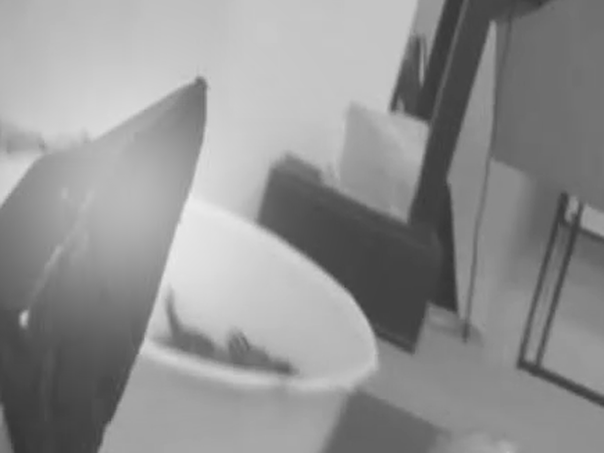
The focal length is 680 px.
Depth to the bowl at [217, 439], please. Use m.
0.311

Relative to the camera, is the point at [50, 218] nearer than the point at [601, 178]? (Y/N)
Y

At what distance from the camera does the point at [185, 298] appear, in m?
0.504

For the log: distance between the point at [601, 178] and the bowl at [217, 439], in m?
1.740

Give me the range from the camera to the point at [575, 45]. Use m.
1.776

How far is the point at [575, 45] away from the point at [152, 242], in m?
1.881

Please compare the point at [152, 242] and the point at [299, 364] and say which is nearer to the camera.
point at [152, 242]

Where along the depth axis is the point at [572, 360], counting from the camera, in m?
3.043

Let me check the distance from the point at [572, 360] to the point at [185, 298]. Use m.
2.903

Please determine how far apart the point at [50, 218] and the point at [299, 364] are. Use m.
0.374

